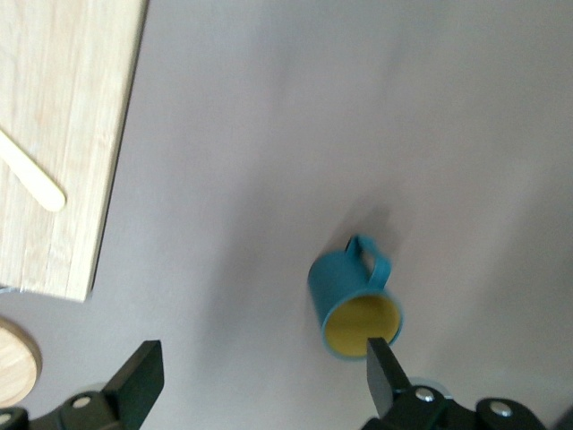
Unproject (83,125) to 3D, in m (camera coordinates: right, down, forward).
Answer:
(-0.183, -0.081, 0.307)

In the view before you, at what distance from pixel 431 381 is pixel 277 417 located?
217 mm

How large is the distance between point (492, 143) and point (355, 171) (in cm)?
15.2

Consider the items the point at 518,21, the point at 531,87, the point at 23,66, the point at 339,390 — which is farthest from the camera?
the point at 339,390

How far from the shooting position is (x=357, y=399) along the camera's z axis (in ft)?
1.536

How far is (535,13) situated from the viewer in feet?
1.087

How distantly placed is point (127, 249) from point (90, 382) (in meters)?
0.185

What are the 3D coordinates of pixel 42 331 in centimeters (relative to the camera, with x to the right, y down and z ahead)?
(-27.5, 12.8, 38.3)

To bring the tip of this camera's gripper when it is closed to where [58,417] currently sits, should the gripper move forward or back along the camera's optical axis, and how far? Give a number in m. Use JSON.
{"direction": "back", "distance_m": 0.066}

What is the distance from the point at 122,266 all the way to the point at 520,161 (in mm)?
448

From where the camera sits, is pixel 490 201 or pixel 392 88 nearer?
pixel 392 88

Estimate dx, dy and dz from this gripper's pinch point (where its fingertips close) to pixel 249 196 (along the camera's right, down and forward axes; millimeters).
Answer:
(-30, -80, 198)

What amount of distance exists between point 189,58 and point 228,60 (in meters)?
0.036

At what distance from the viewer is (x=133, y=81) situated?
1.018 ft

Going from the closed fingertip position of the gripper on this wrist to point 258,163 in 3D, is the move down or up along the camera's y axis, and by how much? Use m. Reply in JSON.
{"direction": "up", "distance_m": 0.113}

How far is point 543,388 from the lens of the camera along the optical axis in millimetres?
498

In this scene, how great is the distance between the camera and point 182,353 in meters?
0.416

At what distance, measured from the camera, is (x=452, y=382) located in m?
0.474

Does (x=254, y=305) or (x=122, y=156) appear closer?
(x=122, y=156)

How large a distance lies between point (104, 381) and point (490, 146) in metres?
0.520

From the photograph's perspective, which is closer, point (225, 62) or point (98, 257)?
point (225, 62)

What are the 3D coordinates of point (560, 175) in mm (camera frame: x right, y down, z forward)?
(306, -47, 387)

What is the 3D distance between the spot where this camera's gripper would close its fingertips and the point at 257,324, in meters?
0.261

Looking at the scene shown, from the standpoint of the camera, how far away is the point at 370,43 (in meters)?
0.326

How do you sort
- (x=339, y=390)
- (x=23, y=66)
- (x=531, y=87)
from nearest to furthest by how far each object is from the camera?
(x=23, y=66), (x=531, y=87), (x=339, y=390)

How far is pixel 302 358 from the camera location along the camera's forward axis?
0.436 meters

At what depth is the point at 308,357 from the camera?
1.432 feet
